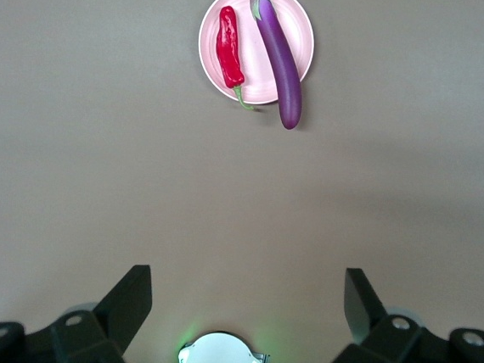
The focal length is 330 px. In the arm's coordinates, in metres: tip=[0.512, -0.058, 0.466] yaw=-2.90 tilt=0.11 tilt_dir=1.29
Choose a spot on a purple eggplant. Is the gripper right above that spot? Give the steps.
Purple eggplant: pixel (282, 62)
Spot straight below the gripper: (277, 150)
Error right in the picture ≈ 0.012 m
Error up in the picture ≈ 0.153 m
Picture right, in the arm's axes = (cos(yaw), sin(yaw)) = (cos(-2.90), sin(-2.90)) = (-0.971, -0.239)
Picture up, in the arm's axes = (-sin(yaw), cos(yaw)) = (0.239, -0.971)
Move = error right × picture right + error up × picture up = 0.012 × (-0.971, -0.239) + 0.153 × (0.239, -0.971) = (0.025, -0.151) m
Target = tip + move = (0.512, -0.058) + (0.025, -0.151) = (0.537, -0.209) m
Distance to move = √(0.025² + (-0.151)²) = 0.153 m
Lined up (within 0.02 m)? 0.153 ≥ 0.02, so no
